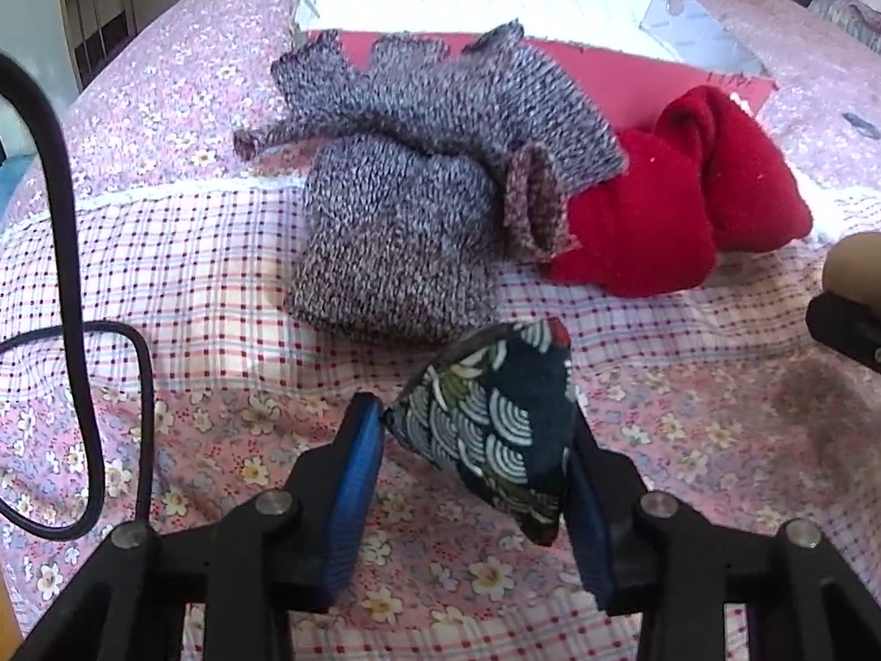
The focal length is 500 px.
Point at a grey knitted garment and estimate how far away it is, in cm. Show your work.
Location: (451, 166)
Endpoints: (307, 212), (603, 117)
Size in the image = sqrt((603 - 307)^2 + (212 - 117)^2) = 311 px
Physical size ≈ 11.0 cm
Distance from the camera = focal length * physical size / size in the image = 500 * 11.0 / 311 = 17.7 cm
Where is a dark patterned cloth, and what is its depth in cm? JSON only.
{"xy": [488, 412], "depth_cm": 10.1}
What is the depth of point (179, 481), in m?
0.129
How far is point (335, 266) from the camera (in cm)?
16.0
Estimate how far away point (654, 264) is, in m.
0.180
